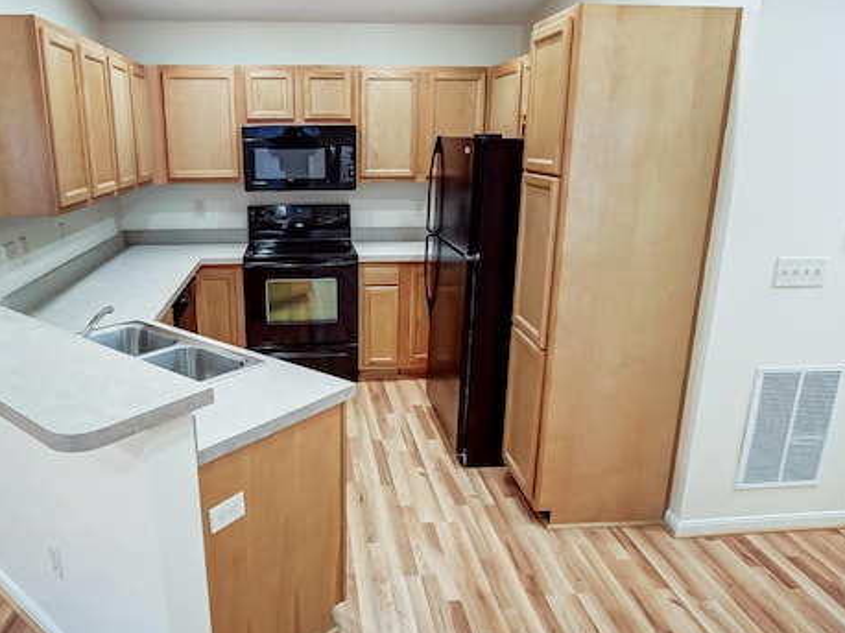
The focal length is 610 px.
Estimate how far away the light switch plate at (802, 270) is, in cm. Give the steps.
Opposite edges: (773, 272), (825, 272)
Actual size: about 20.0 cm
Apparent size = 825 - 773 = 52 px
Depth = focal length * actual size / apparent size = 610 * 20.0 / 52 = 234.6 cm
